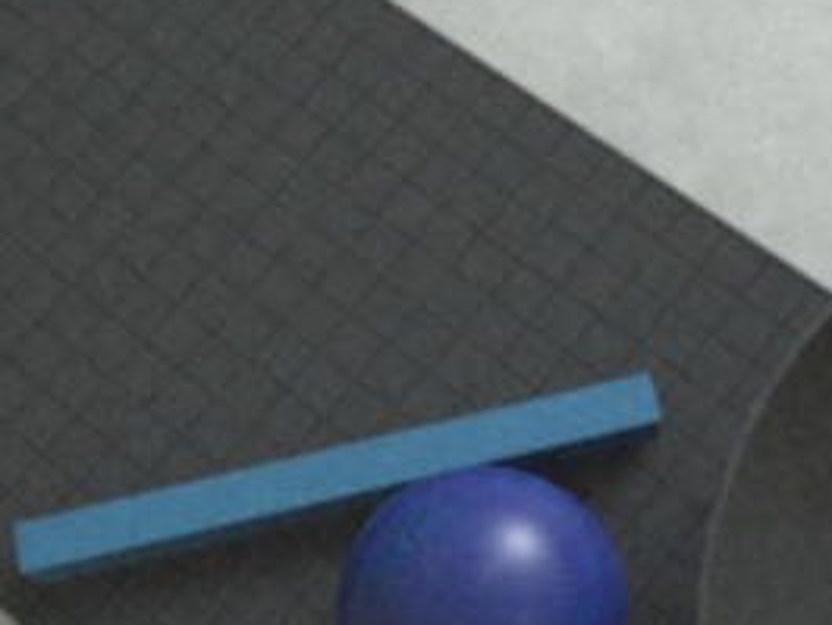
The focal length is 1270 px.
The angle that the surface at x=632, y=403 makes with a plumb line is 90 deg.
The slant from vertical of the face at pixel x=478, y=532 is 68 deg.
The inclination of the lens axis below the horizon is 67 deg.
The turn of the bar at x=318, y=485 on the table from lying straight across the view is 12 deg.
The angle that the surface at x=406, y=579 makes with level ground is 25 deg.
